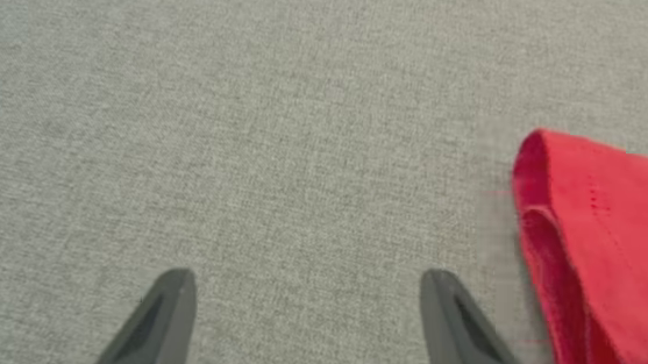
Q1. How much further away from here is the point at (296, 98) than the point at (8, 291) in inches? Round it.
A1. 3 in

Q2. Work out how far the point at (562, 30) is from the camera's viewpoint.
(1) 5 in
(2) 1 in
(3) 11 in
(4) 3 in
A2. 3

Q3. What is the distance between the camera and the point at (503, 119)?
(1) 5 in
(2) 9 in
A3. 2

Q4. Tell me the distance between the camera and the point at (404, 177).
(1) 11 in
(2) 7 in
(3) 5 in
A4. 2

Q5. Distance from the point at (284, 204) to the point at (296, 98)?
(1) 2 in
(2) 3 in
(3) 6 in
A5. 1

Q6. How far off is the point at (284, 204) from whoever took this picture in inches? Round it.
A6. 7 in

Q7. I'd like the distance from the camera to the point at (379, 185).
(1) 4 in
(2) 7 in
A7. 2

